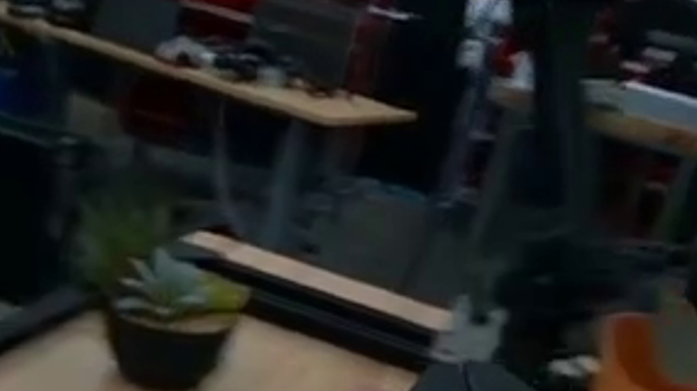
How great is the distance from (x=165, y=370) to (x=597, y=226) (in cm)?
37.4

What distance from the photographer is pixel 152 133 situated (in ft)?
11.450

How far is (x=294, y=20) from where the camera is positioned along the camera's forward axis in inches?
136.68

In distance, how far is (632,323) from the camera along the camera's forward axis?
0.607 meters

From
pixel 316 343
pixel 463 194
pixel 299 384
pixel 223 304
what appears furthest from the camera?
pixel 463 194

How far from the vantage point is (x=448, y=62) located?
147.52 inches

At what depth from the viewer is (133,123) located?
3509 mm

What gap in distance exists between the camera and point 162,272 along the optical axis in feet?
1.821

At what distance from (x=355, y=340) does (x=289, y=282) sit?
114 mm

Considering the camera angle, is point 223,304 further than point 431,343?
No

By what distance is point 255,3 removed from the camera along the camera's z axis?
351.1cm

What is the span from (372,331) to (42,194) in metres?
1.917

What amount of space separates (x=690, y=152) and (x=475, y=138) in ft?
4.434

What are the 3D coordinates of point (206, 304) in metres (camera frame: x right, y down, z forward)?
(-0.101, 0.079, 0.567)

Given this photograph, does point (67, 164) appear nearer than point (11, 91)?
Yes

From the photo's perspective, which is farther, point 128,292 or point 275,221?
point 275,221

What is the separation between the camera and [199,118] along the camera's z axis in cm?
341.7

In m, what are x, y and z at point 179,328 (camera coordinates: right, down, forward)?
(-0.117, 0.094, 0.551)

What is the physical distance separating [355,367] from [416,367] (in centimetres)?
5.8

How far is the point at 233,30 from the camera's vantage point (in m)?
3.557

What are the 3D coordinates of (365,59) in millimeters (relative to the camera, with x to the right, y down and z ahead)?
(82, -604, 3633)

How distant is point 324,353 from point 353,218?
3111 mm

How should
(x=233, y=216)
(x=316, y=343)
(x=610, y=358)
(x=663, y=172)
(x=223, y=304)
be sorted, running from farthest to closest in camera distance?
(x=233, y=216), (x=663, y=172), (x=316, y=343), (x=223, y=304), (x=610, y=358)
